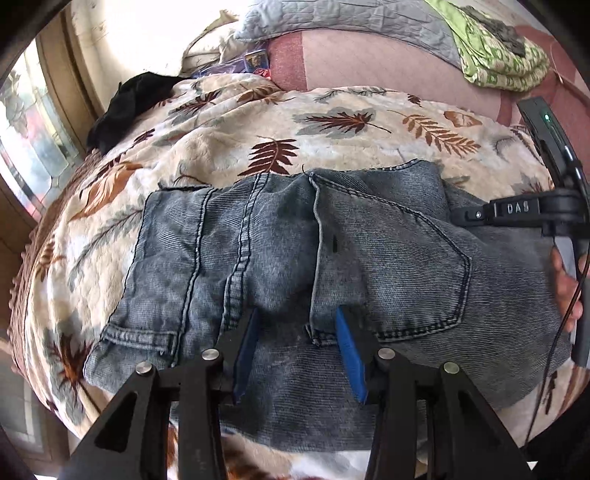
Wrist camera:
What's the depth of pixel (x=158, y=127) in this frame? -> 0.374 meters
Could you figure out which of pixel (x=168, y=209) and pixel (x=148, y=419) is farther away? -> pixel (x=168, y=209)
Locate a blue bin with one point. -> not found
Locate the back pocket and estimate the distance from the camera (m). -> (x=398, y=273), 0.126 meters
